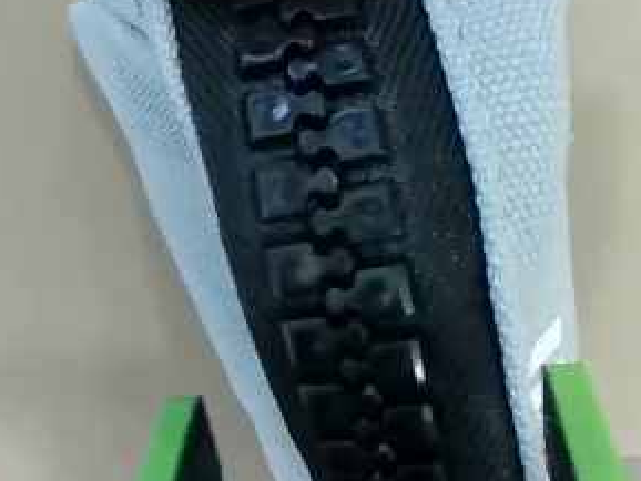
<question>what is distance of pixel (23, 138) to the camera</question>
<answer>Roughly 16.3 centimeters.</answer>
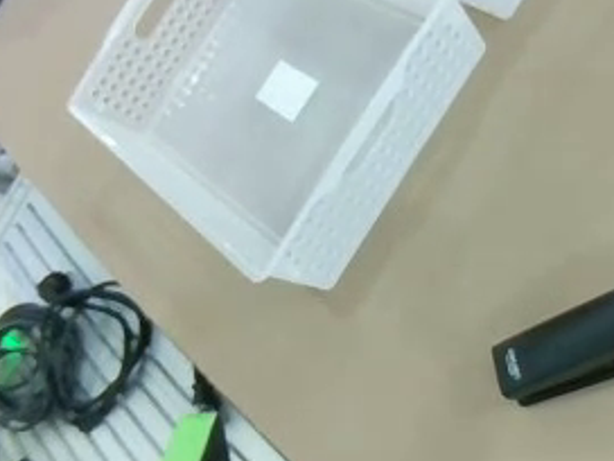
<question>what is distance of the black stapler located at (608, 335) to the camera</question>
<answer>Roughly 36.9 centimeters.</answer>
